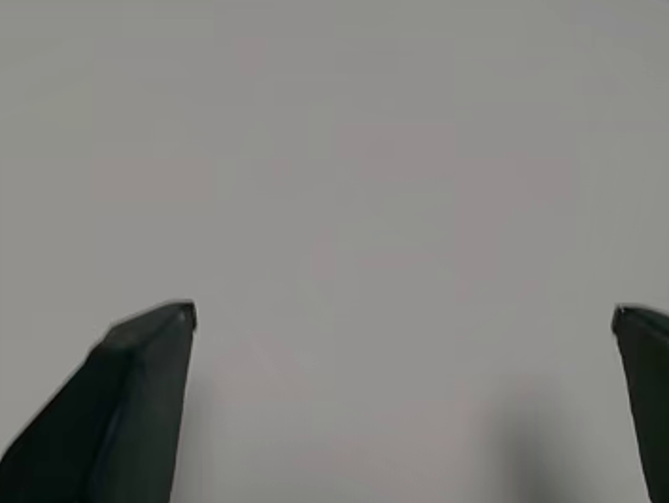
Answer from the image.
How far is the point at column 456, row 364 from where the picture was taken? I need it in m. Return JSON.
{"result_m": 0.191}
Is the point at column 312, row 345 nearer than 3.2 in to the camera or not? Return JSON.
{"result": false}
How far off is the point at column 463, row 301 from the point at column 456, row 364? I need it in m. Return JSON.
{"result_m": 0.021}
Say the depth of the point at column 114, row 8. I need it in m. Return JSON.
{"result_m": 0.306}
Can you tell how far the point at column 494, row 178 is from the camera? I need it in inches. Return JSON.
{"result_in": 9.6}
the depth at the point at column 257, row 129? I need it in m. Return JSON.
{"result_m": 0.254}
